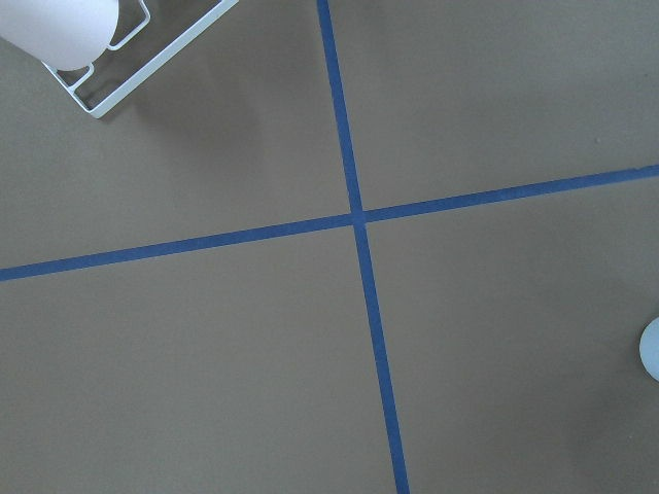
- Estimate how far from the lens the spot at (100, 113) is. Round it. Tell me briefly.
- The spot at (100, 113) sits about 40 cm away.
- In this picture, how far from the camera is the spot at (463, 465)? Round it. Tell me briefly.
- That's 38 cm.
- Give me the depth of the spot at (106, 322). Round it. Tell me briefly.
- The camera is 39 cm from the spot at (106, 322).
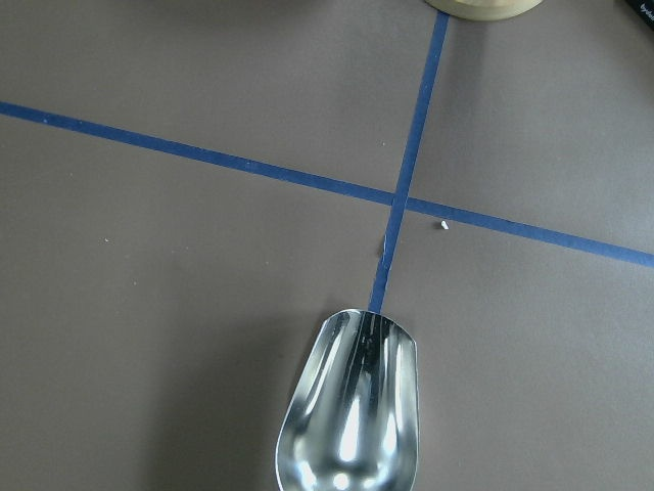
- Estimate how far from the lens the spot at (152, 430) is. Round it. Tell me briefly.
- The spot at (152, 430) sits about 36 cm away.
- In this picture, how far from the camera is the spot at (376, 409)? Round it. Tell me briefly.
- That's 34 cm.
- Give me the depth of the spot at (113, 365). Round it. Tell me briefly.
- The camera is 36 cm from the spot at (113, 365).
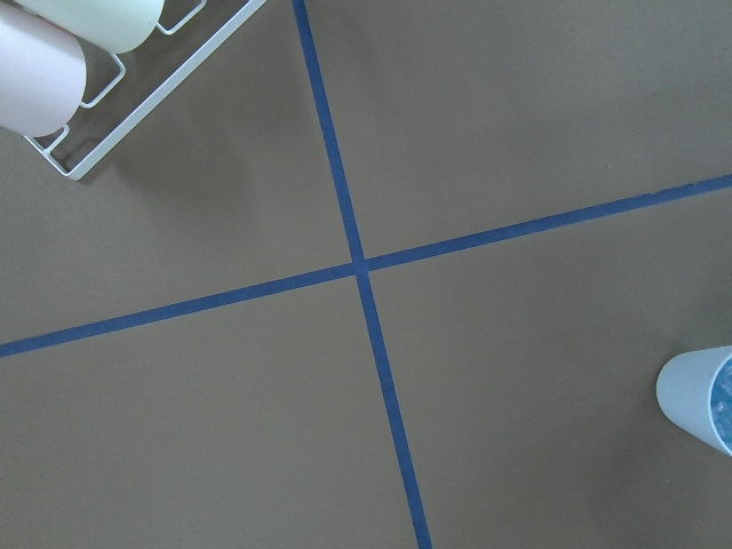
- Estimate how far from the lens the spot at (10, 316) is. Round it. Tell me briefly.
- The spot at (10, 316) sits about 41 cm away.
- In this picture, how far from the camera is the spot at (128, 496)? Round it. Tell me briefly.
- That's 40 cm.
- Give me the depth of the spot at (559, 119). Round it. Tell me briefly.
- The camera is 42 cm from the spot at (559, 119).
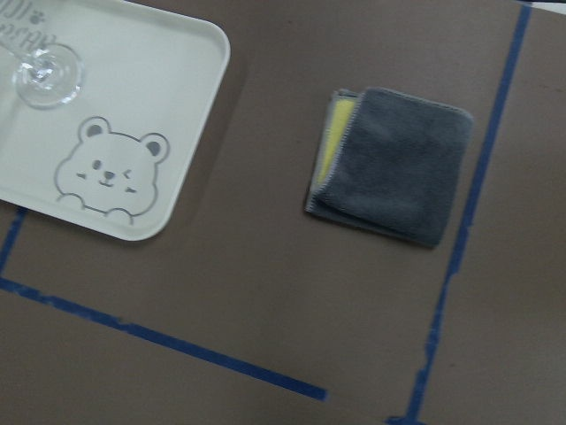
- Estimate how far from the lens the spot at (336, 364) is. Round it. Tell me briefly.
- The spot at (336, 364) sits about 35 cm away.
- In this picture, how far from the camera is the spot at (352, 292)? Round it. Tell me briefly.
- That's 36 cm.
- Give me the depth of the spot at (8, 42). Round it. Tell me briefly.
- The camera is 42 cm from the spot at (8, 42).
